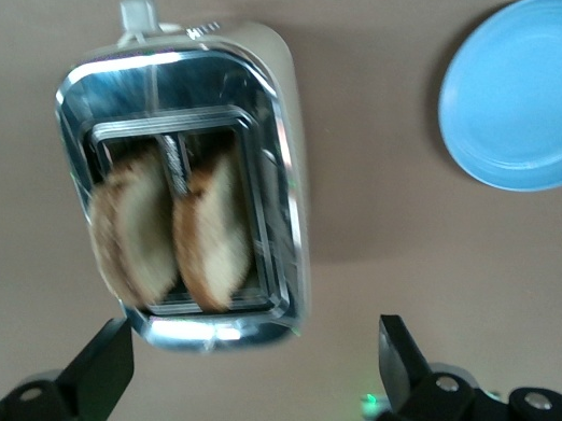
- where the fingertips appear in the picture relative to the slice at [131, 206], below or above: below
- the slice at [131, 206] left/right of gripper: left
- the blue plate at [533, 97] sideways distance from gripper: right by 26.4 cm
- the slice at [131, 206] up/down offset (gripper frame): up by 2.8 cm
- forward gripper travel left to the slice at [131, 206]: 10.3 cm
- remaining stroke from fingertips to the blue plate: 26.9 cm
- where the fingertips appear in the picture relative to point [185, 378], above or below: above
